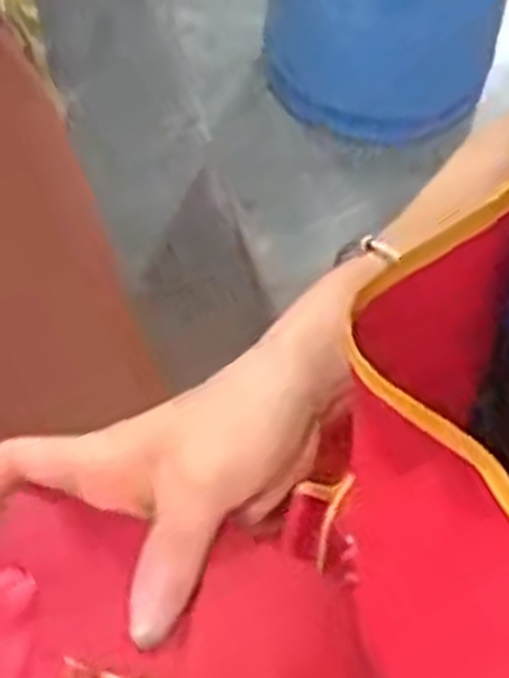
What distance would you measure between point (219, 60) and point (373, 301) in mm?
1064

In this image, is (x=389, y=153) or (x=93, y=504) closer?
(x=93, y=504)

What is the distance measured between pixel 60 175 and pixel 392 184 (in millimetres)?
569

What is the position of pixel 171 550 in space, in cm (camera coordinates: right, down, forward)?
(-2.8, 7.0, 31.7)

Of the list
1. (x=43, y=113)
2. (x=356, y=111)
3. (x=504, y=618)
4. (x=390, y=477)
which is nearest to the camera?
(x=504, y=618)

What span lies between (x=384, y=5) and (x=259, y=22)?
255 millimetres

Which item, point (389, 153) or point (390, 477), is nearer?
point (390, 477)

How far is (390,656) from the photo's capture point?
11.63 inches

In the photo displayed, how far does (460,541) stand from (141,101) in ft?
3.403

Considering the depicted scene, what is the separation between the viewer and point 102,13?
1285 millimetres

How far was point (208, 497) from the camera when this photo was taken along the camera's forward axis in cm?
32.2

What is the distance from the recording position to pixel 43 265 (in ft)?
2.385

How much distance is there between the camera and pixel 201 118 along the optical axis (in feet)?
4.122

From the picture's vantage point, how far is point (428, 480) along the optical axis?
27.6 cm

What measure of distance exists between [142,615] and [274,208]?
2.806 ft

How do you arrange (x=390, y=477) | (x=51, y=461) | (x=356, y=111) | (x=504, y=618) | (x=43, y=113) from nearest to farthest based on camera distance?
(x=504, y=618) → (x=390, y=477) → (x=51, y=461) → (x=43, y=113) → (x=356, y=111)

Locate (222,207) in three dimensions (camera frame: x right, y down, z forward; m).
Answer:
(-0.037, -0.149, 1.099)

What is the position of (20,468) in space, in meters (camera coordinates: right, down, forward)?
(-0.080, 0.044, 0.324)

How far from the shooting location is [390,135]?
1.160 metres

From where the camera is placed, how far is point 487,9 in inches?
45.40

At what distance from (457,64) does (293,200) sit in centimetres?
25.3

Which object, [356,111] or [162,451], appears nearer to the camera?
[162,451]

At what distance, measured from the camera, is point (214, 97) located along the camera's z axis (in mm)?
1268
